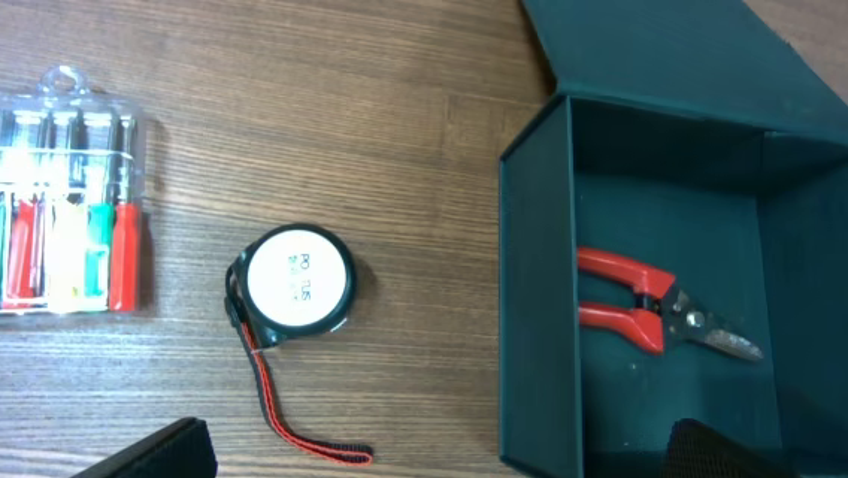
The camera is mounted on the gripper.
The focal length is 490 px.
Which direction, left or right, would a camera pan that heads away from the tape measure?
Right

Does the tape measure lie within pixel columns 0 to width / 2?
Yes

